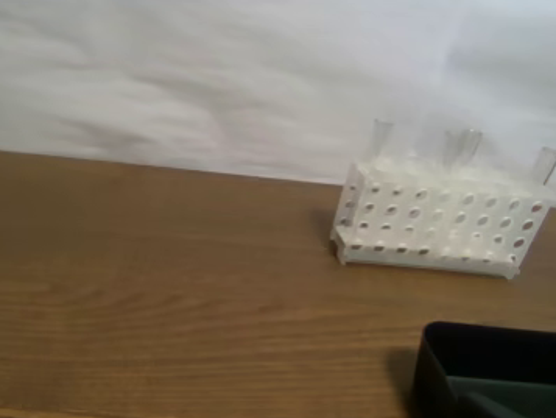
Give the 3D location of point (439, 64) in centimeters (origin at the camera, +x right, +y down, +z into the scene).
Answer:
(18.1, -16.4, 62.1)

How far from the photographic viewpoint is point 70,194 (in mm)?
514

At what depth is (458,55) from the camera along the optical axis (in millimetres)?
620

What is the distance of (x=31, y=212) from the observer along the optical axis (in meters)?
0.467

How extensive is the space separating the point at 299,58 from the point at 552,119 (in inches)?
12.74

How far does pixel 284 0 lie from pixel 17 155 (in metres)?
0.356

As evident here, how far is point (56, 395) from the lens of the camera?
0.288m

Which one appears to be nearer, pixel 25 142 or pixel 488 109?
pixel 25 142

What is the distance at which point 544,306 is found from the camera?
49.9 cm

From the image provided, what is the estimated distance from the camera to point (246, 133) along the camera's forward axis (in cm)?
62.3

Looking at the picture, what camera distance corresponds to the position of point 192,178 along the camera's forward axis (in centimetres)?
60.7

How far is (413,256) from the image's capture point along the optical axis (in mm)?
512

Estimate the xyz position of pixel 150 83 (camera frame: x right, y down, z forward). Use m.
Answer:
(-0.149, -0.146, 0.577)

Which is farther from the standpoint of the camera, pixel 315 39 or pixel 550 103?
pixel 550 103

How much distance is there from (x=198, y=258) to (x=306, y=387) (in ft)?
0.540

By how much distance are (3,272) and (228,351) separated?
194 mm

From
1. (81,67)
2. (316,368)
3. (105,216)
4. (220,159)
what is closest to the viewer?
(316,368)
